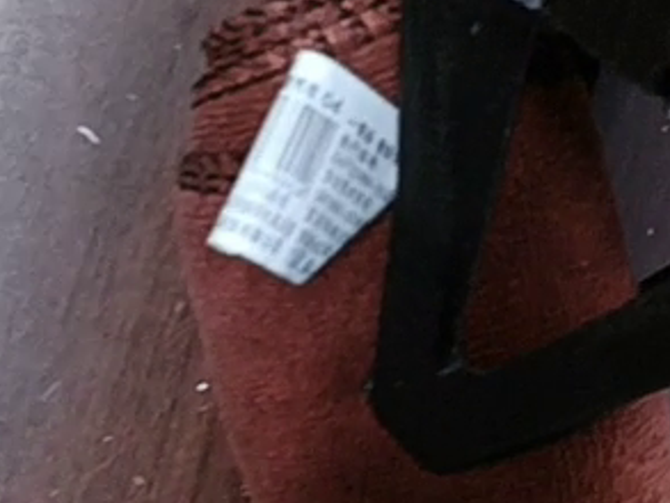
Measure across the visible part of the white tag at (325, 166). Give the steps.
Real size ≈ 2.7 cm
Edge pixels: (274, 273), (364, 86)
Size in the image = √((364 - 274)² + (273 - 86)²) = 208 px
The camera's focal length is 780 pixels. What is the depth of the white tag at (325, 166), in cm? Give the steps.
Depth = focal length × real size / size in the image = 780 × 2.7 / 208 = 10.1 cm
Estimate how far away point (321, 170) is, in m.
0.097
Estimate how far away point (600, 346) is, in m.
0.078
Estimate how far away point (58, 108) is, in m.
0.119
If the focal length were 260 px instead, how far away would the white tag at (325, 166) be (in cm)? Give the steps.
Depth = focal length × real size / size in the image = 260 × 2.7 / 208 = 3.4 cm
